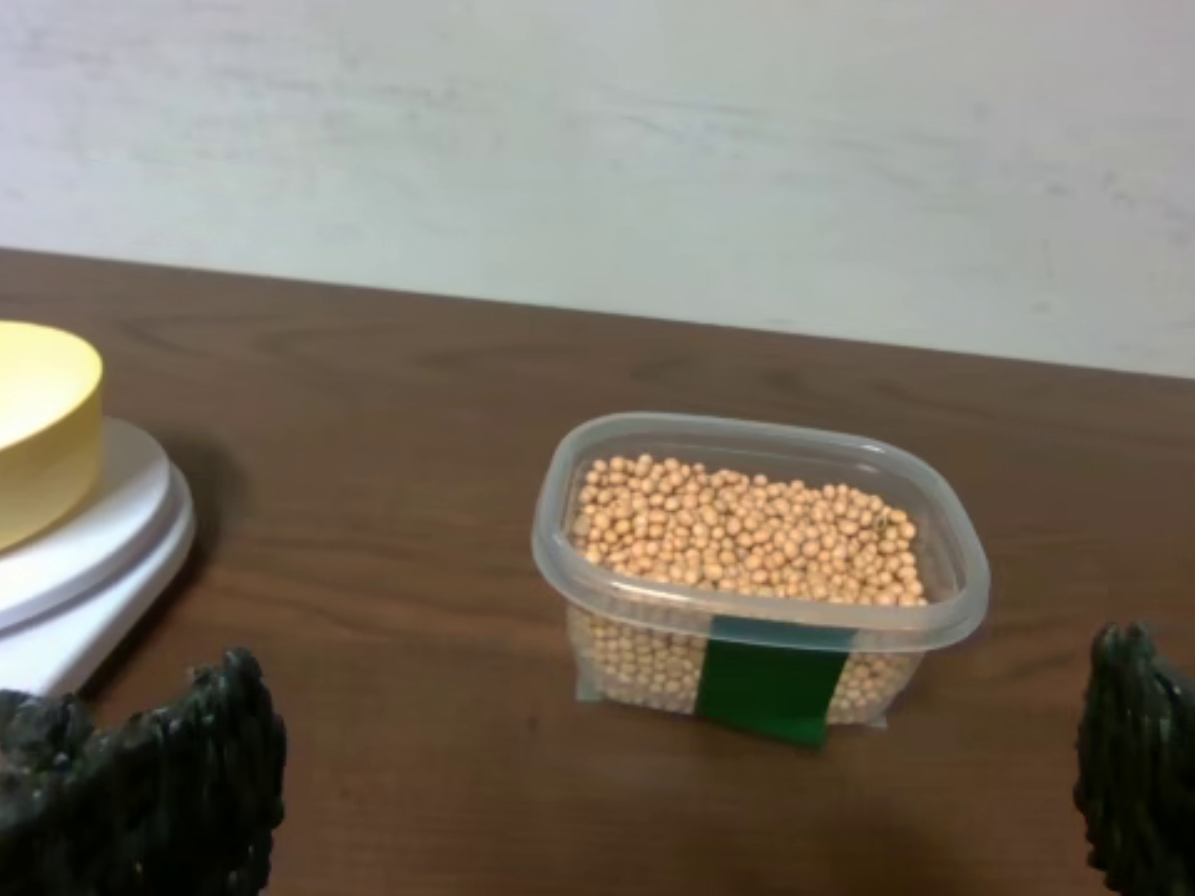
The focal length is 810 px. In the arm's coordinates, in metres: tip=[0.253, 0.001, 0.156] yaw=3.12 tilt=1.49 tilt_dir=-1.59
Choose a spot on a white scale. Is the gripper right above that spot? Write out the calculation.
White scale: at (13, 620)
Spot straight below the gripper: below the picture
Gap right in the picture ≈ -0.206 m
Gap up in the picture ≈ 0.135 m
Picture right, in the arm's axes = (cos(yaw), sin(yaw)) = (cos(3.12), sin(3.12)) = (-1.000, 0.022)
Picture up, in the arm's axes = (-sin(yaw), cos(yaw)) = (-0.022, -1.000)
Move = gap right × picture right + gap up × picture up = -0.206 × (-1.000, 0.022) + 0.135 × (-0.022, -1.000) = (0.203, -0.140) m
New position = tip + move = (0.253, 0.001) + (0.203, -0.140) = (0.456, -0.139) m
Distance to move = √(0.203² + (-0.140)²) = 0.247 m
Lined up (within 0.02 m)? 0.247 ≥ 0.02, so no
